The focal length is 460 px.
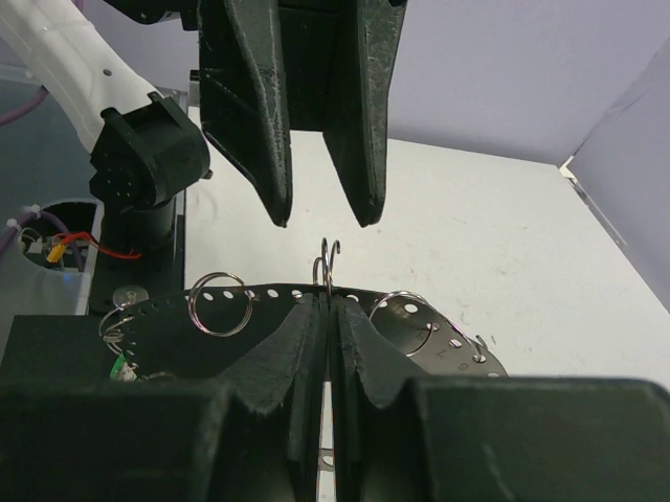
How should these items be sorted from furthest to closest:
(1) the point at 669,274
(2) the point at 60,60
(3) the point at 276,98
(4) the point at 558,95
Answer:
(4) the point at 558,95, (1) the point at 669,274, (2) the point at 60,60, (3) the point at 276,98

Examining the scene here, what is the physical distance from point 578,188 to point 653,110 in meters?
0.18

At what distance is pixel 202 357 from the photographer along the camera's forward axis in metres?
0.15

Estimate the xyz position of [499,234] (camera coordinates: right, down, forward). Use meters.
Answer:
(0.247, -0.024, 0.680)

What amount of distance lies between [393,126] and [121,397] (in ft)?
2.58

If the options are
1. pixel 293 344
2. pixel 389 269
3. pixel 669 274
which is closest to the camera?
pixel 293 344

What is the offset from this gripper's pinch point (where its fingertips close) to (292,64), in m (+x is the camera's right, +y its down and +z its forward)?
(-0.015, -0.095, 0.038)

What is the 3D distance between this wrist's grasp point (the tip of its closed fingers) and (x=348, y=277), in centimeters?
37.7

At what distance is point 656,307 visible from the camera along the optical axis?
68.2 cm

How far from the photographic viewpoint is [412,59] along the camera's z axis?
687 mm

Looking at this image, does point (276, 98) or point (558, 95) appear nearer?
point (276, 98)

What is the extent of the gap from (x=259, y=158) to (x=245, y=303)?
4.9 centimetres

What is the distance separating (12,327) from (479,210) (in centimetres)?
60.9

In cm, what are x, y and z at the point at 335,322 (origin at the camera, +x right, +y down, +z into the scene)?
(0.0, 1.9, 12.3)

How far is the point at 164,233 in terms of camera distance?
0.45 metres

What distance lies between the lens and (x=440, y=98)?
749mm

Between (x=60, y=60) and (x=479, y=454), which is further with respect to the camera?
(x=60, y=60)

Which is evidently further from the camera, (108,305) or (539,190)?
(539,190)

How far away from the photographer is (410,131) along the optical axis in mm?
791

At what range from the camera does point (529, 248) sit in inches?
26.88

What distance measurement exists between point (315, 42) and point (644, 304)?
70.5 centimetres

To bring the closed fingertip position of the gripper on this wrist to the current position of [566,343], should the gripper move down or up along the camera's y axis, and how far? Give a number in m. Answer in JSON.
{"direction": "down", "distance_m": 0.098}

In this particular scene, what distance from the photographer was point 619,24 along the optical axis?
70.2cm

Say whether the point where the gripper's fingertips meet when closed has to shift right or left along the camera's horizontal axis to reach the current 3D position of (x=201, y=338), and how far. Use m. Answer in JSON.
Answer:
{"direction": "left", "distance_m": 0.043}

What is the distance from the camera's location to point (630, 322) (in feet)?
2.09

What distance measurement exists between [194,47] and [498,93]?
19.35 inches

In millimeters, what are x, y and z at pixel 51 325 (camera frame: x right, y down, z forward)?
(-236, 62, 376)
